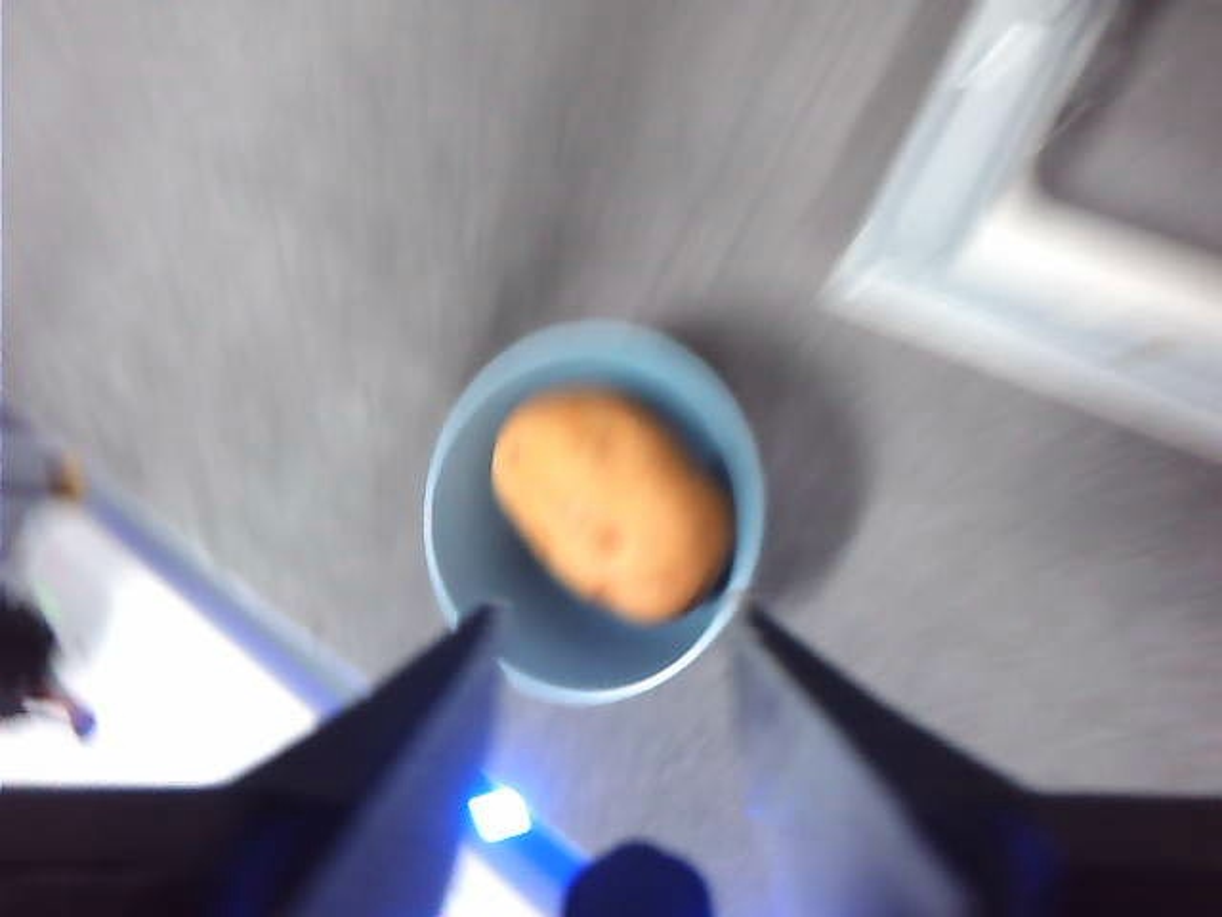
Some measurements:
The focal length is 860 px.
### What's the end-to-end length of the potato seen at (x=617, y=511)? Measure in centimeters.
Estimated 9.1 centimeters.

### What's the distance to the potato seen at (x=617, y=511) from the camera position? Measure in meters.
It's 0.270 meters away.

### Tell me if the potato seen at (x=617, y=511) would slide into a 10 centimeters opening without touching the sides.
Yep.

